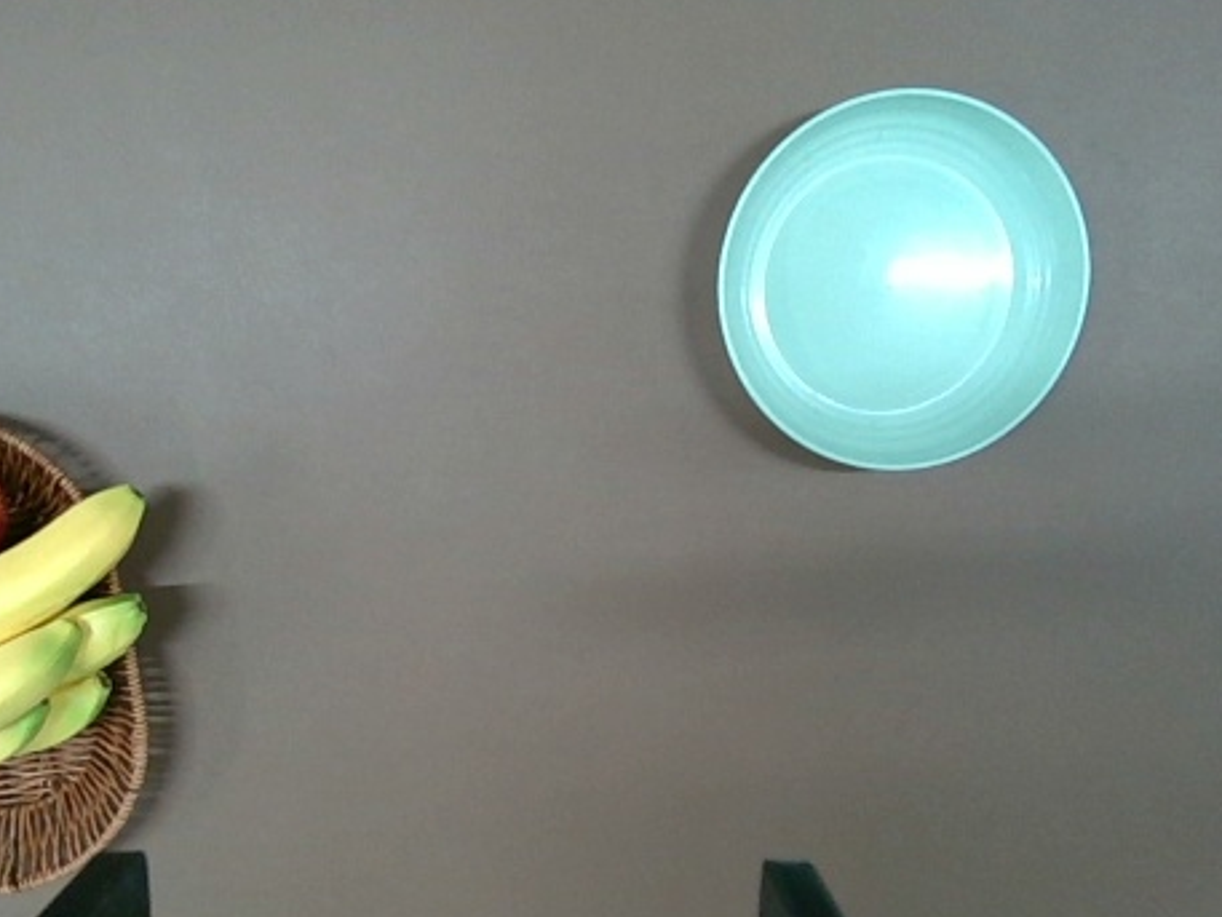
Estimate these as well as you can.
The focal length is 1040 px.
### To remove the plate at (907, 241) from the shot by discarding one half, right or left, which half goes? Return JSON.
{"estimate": "right"}

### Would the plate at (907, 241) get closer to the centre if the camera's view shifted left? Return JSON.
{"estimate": "no"}

